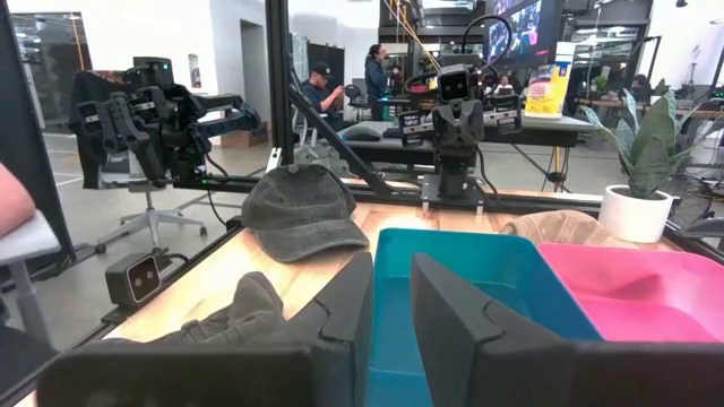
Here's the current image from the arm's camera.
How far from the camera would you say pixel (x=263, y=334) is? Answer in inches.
13.2 in.
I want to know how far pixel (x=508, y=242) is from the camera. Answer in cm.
44.6 cm.
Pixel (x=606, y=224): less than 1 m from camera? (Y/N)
Y.
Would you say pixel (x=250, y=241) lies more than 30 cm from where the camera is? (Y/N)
Y.
